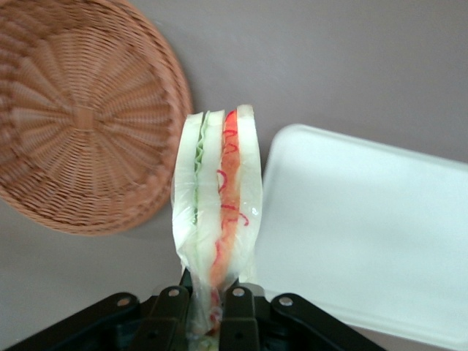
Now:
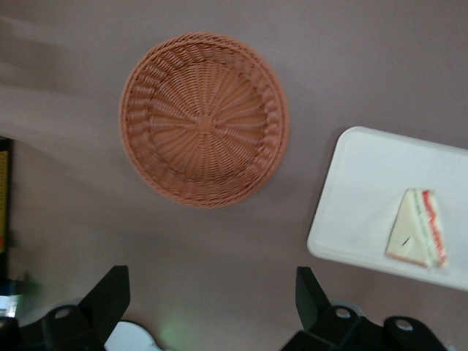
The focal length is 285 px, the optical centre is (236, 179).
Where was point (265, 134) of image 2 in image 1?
[170, 133]
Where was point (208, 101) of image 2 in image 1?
[88, 85]
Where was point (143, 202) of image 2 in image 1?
[17, 222]
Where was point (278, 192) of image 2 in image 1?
hidden
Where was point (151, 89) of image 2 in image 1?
[6, 66]
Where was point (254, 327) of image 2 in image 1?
out of view
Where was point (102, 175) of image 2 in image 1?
out of view
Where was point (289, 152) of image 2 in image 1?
hidden
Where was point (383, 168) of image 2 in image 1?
[335, 184]
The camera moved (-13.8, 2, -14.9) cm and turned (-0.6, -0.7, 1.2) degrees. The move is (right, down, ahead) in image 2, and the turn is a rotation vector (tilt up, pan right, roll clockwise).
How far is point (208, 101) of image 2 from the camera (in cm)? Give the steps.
In image 1: (88, 85)
Lens distortion: small
With the camera's turn undone = (88, 85) rotated by (0.6, 0.7, -1.2) degrees = (90, 85)
Parallax in x = 90 - 208 = -118 px
Pixels from centre = 90 - 236 = -146 px
Depth = (focal length * move right - pixels from centre * move ahead) / parallax = (285 * (-13.8) - (-146) * (-14.9)) / (-118) = (-3933 - 2175.4) / (-118) = -6108.4 / (-118) = 51.8 cm
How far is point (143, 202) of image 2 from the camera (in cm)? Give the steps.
In image 1: (17, 222)
Lens distortion: small
With the camera's turn undone = (17, 222) rotated by (0.6, 0.7, -1.2) degrees = (24, 223)
Parallax in x = 24 - 143 = -119 px
Pixels from centre = 24 - 236 = -212 px
Depth = (focal length * move right - pixels from centre * move ahead) / parallax = (285 * (-13.8) - (-212) * (-14.9)) / (-119) = (-3933 - 3158.8) / (-119) = -7091.8 / (-119) = 59.6 cm
